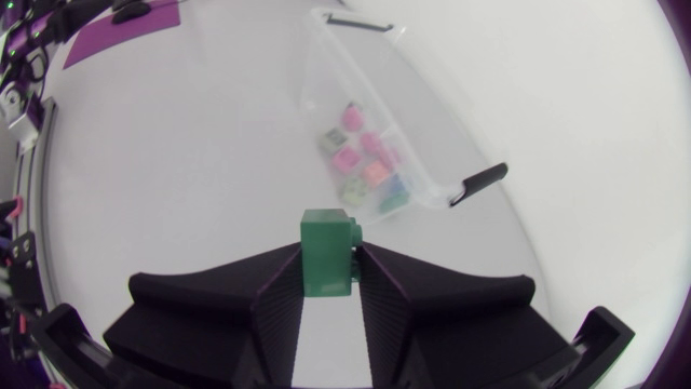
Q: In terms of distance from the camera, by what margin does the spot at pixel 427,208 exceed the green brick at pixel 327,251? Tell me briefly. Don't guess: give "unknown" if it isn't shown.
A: Looks like 310 mm.
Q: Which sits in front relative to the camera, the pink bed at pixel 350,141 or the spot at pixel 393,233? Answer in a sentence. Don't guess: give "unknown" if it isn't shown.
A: unknown
